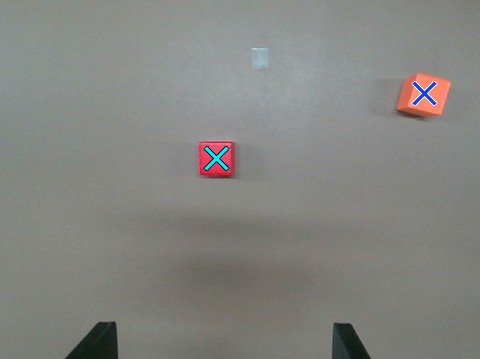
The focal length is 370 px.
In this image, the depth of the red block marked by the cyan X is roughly 53.6 centimeters.
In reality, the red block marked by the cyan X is 5.4 centimeters wide.
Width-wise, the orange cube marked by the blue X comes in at 6.4 centimeters.
